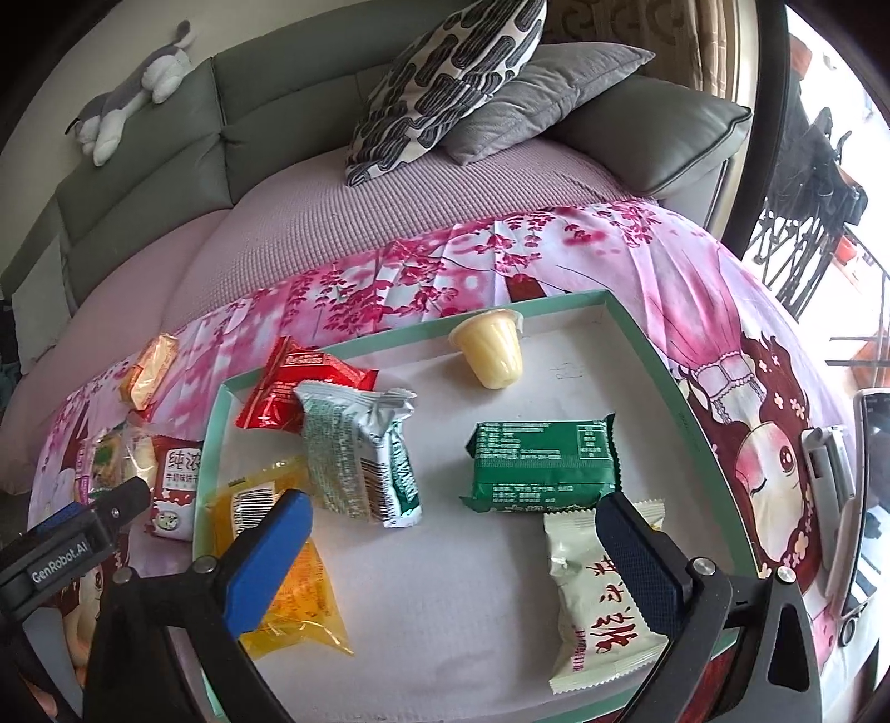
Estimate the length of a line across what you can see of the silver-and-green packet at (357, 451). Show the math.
True size ≈ 6.6 cm
Endpoints: (354, 387), (361, 520)
Size in the image = √((361 - 354)² + (520 - 387)²) = 133 px
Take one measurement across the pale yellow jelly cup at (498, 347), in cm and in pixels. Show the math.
True size ≈ 4.5 cm
Endpoints: (474, 315), (521, 376)
Size in the image = √((521 - 474)² + (376 - 315)²) = 77 px
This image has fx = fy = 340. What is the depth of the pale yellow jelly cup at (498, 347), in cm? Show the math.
Depth = focal length · true size / size in the image = 340 · 4.5 / 77 = 19.9 cm
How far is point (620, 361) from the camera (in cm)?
20.9
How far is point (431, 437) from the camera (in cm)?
20.2
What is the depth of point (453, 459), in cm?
19.3
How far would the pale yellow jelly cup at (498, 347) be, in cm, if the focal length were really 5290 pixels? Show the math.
Depth = focal length · true size / size in the image = 5290 · 4.5 / 77 = 309.2 cm
